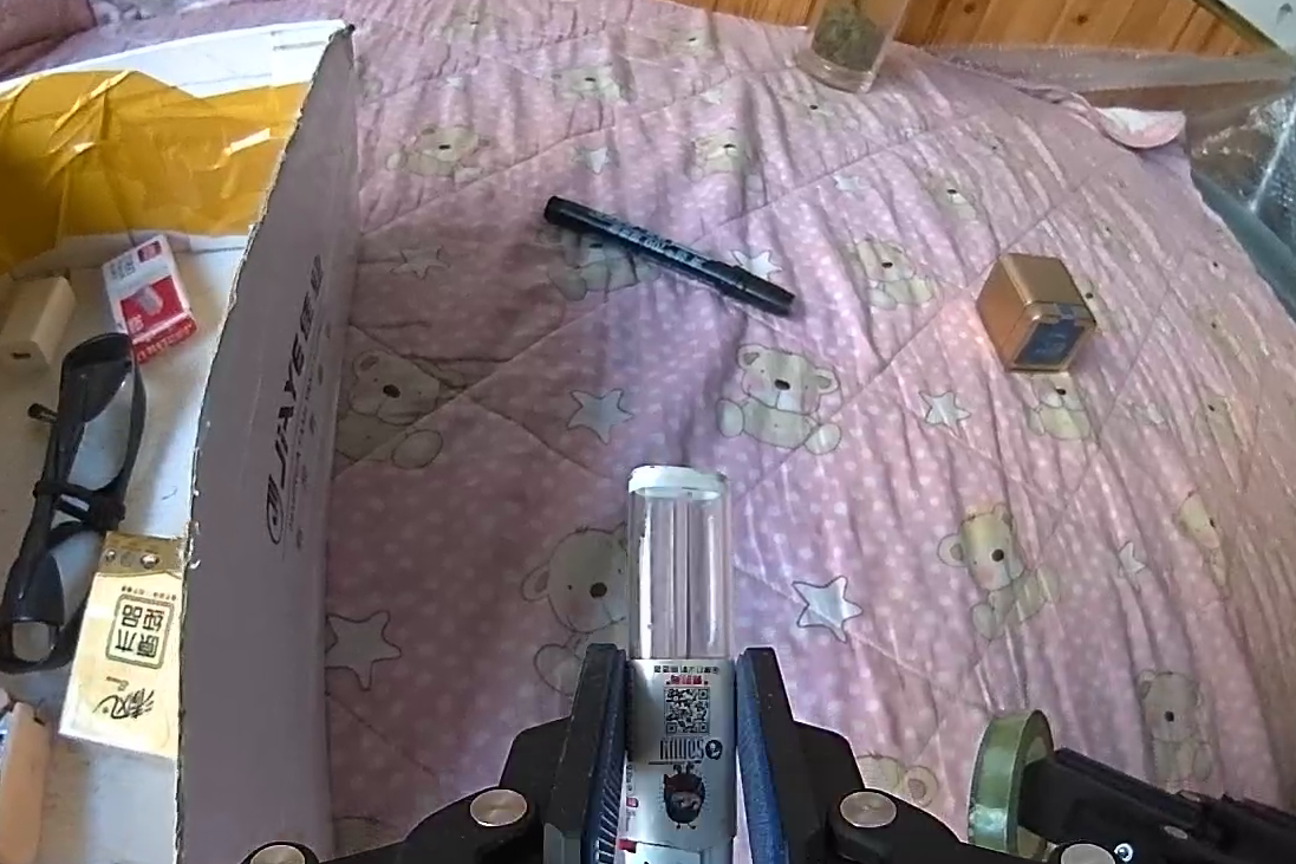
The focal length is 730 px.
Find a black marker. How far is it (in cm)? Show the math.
Location: (731, 280)
Opposite edges: (545, 205), (792, 305)
Size in pixels = √((792 − 545)² + (305 − 205)²) = 266 px
Physical size ≈ 13.5 cm
Distance from the camera = focal length × physical size ÷ size in pixels = 730 × 13.5 ÷ 266 = 37.0 cm
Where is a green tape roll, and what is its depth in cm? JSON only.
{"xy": [1014, 744], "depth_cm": 15.4}
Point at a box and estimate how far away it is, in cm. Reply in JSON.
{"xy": [1034, 312], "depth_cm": 34.4}
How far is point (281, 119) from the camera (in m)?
0.255
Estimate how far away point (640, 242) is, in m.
0.350
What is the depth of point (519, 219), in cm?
35.6
